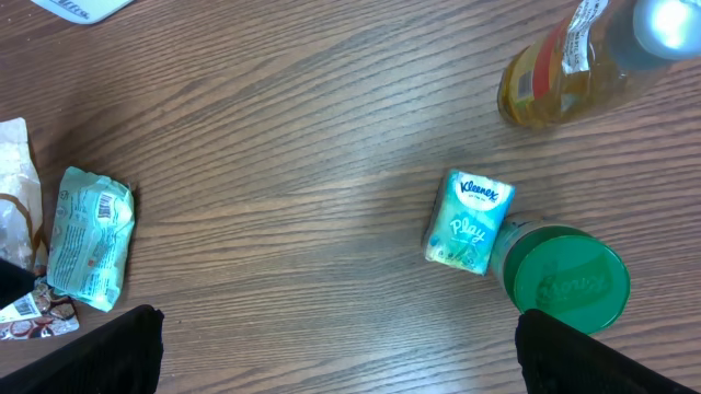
more distant of point column 41, row 317 / point column 667, row 235: point column 41, row 317
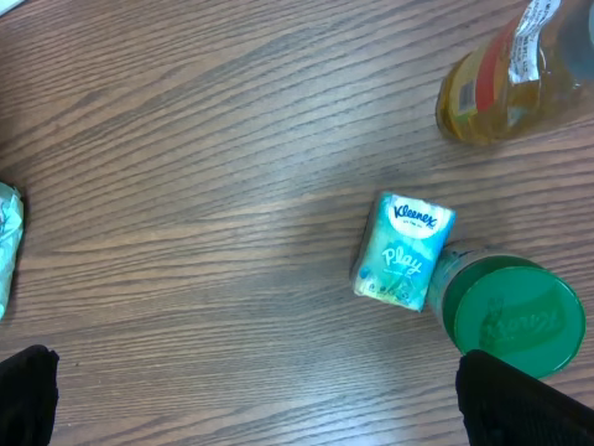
more distant of point column 479, row 72 / point column 347, row 302: point column 347, row 302
